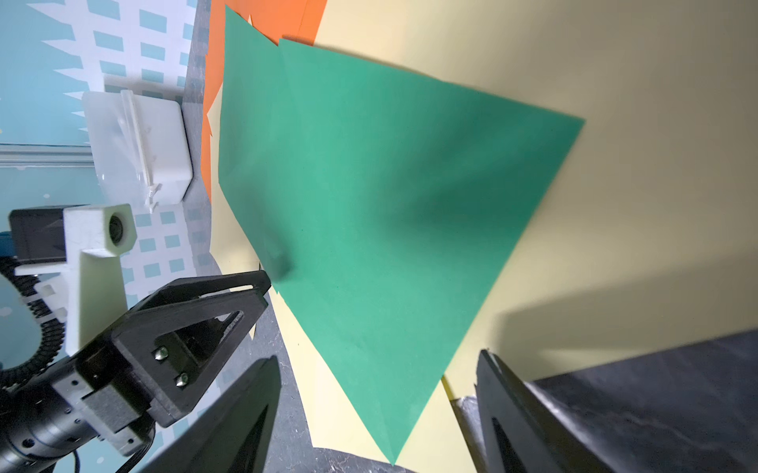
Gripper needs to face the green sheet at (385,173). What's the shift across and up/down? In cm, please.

right: 0 centimeters / up: 5 centimeters

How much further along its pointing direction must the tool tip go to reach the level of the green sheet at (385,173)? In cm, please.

approx. 7 centimeters

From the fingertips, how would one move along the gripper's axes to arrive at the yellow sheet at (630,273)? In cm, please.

right: 7 centimeters / up: 5 centimeters / back: 0 centimeters

